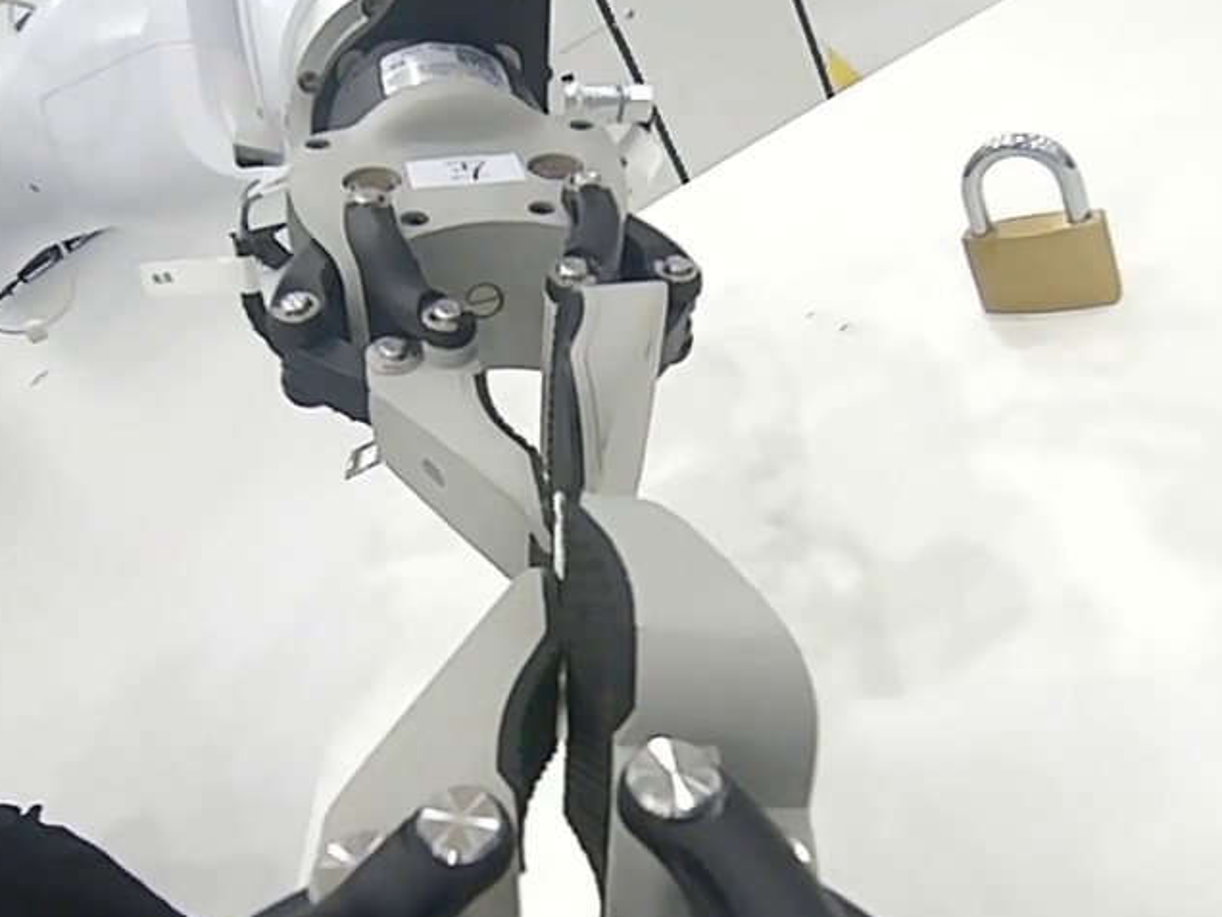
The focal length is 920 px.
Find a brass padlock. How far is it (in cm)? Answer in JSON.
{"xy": [1042, 258], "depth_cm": 30.8}
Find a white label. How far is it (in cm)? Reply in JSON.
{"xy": [427, 173], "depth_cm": 20.1}
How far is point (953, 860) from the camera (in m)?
0.211
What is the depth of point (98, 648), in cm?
265.3
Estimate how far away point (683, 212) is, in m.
0.549
